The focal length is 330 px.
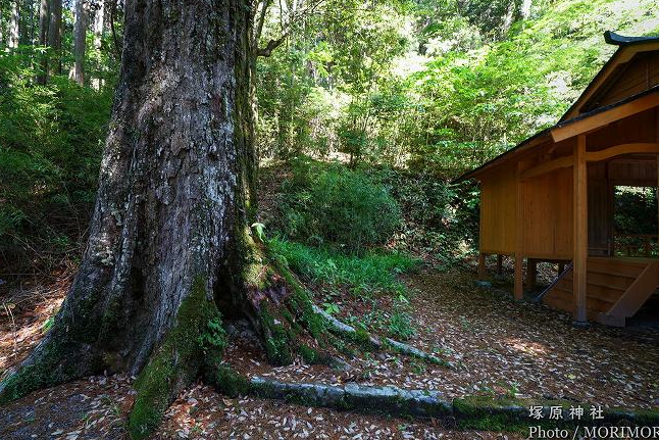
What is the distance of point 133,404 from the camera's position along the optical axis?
230cm

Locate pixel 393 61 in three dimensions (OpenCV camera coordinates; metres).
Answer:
(2.40, -6.04, 12.75)

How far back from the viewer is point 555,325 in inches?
210

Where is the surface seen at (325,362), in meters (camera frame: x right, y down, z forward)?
(-0.04, 1.30, 2.99)

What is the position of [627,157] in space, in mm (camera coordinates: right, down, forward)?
(6366, -1331, 7312)

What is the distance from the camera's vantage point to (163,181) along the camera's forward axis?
9.19 feet

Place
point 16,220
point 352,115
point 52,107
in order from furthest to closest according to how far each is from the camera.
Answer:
point 352,115 → point 52,107 → point 16,220

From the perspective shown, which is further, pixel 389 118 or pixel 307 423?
pixel 389 118

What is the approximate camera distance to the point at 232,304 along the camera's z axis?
3.07m

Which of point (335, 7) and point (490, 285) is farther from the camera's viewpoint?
point (335, 7)

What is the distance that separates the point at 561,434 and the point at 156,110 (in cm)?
418

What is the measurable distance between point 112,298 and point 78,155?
4.24 meters

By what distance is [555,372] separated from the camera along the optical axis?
354 cm

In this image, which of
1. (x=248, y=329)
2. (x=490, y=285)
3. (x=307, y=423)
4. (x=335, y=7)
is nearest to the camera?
(x=307, y=423)

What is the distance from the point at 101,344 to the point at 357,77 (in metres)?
12.3

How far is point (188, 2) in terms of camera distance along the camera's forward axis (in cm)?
286

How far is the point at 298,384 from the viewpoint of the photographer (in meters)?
2.63

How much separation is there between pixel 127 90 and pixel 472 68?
12.7 meters

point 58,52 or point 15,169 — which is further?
point 58,52

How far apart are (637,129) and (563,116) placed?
7.54 feet

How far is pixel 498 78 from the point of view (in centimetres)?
1198

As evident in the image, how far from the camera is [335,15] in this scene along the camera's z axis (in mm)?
9863

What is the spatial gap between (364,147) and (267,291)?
376 inches
